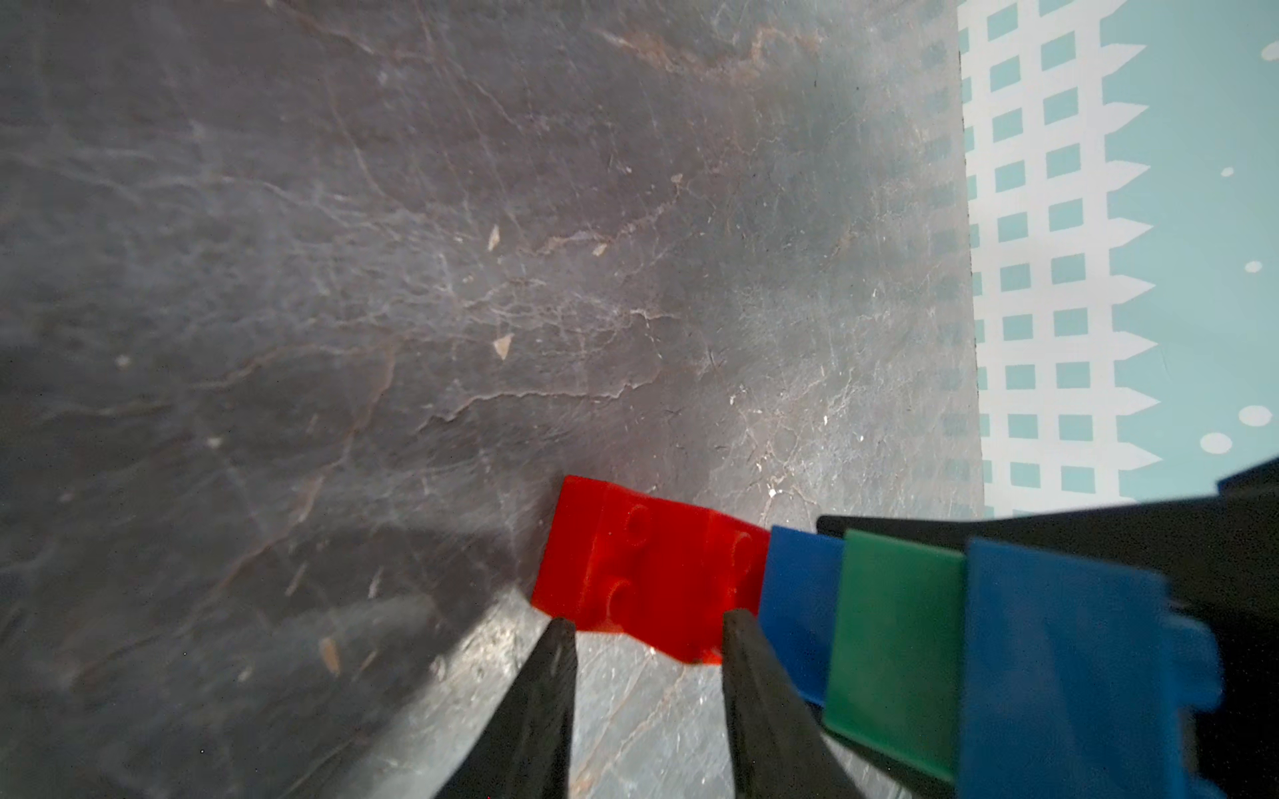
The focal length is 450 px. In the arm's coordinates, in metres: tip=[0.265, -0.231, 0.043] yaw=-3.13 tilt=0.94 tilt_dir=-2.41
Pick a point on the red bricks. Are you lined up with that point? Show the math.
Red bricks: at (644, 560)
Going straight down, the gripper lands at: (602, 623)
Gap right in the image ~ 0.010 m
Gap up in the image ~ 0.013 m
Image right, in the arm's axes = (cos(yaw), sin(yaw)) = (cos(-3.13), sin(-3.13)) = (-1.000, -0.012)
Image up, in the arm's axes = (-sin(yaw), cos(yaw)) = (0.012, -1.000)
Move = gap right * image right + gap up * image up = 0.010 * (-1.000, -0.012) + 0.013 * (0.012, -1.000) = (-0.010, -0.013) m
New position = tip + move = (0.265, -0.231) + (-0.010, -0.013) = (0.255, -0.244) m
Length of the move = sqrt((-0.010)**2 + (-0.013)**2) = 0.016 m
Lined up (within 0.02 m)? 0.016 < 0.02, so yes
